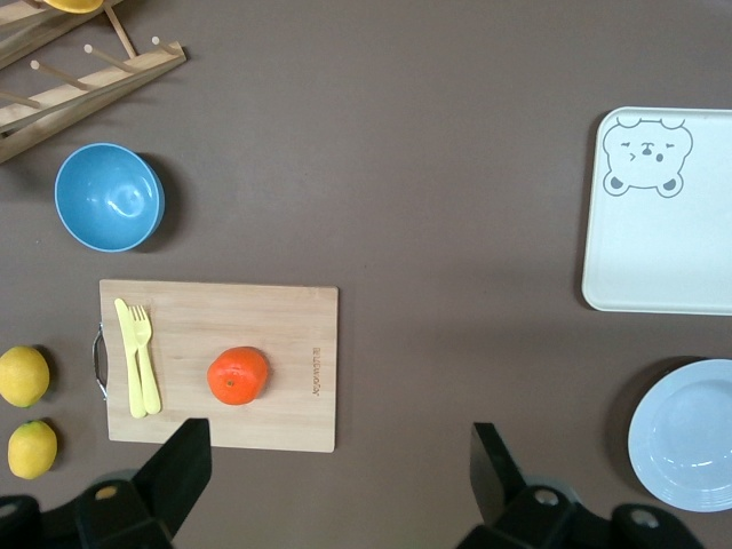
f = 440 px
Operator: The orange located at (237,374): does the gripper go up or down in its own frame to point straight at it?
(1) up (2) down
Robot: 2
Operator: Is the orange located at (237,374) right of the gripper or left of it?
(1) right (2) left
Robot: 2
